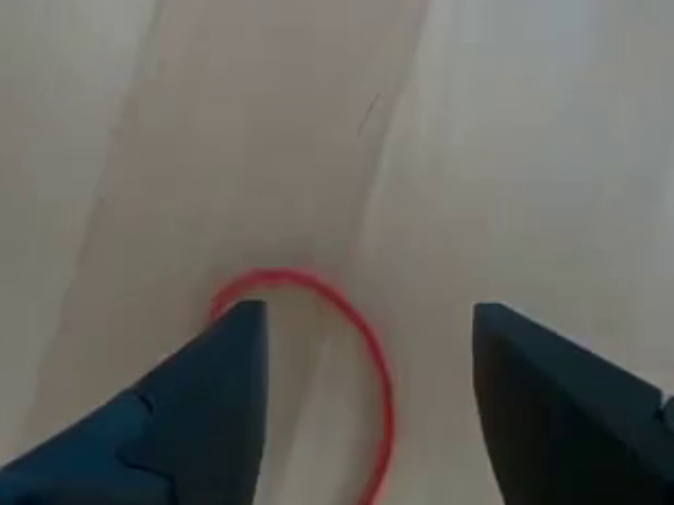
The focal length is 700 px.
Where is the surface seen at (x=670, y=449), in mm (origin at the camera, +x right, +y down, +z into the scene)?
(30, 18, 66)

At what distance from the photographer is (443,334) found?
12.6 cm

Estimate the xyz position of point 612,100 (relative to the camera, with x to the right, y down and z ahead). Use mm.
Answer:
(48, -27, 125)

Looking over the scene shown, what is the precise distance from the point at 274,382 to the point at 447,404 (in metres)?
0.031

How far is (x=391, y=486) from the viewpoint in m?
0.127

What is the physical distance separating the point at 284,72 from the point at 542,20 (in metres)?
0.047

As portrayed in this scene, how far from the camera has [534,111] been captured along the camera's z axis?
125mm

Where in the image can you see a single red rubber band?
(350, 406)

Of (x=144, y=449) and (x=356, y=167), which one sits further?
(x=356, y=167)

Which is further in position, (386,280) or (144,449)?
(386,280)

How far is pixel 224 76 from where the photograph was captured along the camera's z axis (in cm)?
12.5

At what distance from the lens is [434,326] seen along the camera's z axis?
12.6 cm

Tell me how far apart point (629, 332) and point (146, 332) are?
0.279 ft

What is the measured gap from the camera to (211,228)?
0.126 meters

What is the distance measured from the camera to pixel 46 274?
127mm

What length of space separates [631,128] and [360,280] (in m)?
0.054

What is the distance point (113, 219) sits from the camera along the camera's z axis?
12.6 cm
